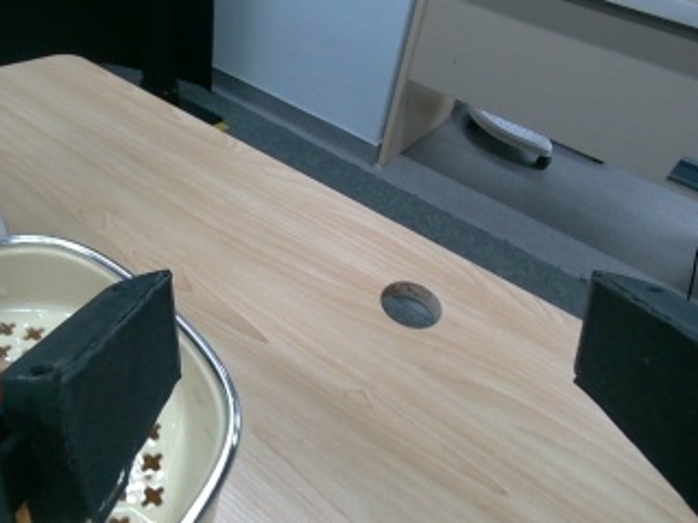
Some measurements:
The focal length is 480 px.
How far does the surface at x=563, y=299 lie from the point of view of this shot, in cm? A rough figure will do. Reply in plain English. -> The estimated depth of the surface at x=563, y=299 from the camera is 134 centimetres.
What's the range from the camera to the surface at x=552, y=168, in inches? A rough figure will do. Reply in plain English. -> From the viewpoint of this photo, the surface at x=552, y=168 is 75 inches away.
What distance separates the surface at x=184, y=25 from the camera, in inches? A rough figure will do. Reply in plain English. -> Looking through the camera, the surface at x=184, y=25 is about 58 inches away.
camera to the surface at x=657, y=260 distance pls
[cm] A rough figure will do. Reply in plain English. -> The depth of the surface at x=657, y=260 is 156 centimetres.
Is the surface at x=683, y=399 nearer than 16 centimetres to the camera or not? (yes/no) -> yes
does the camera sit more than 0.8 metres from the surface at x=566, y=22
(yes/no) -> yes
